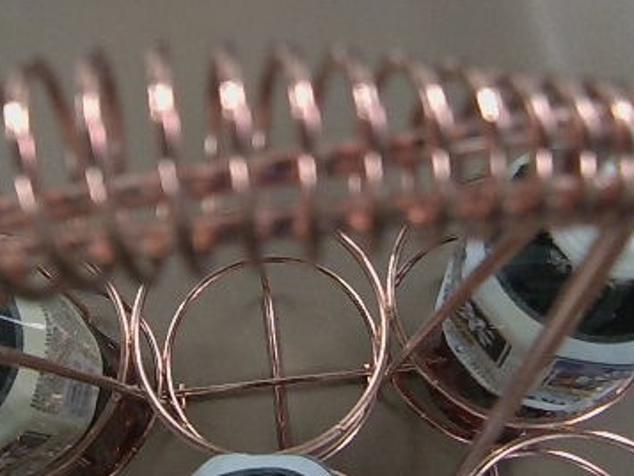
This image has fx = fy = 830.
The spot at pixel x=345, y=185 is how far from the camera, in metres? 0.09 m.
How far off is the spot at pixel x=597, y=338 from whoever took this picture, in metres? 0.21 m.
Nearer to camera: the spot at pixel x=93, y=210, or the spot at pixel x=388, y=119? The spot at pixel x=93, y=210.
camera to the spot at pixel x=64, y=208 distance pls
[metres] 0.08 m.
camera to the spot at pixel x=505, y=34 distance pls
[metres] 0.45 m.
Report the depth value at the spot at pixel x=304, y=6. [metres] 0.46 m.
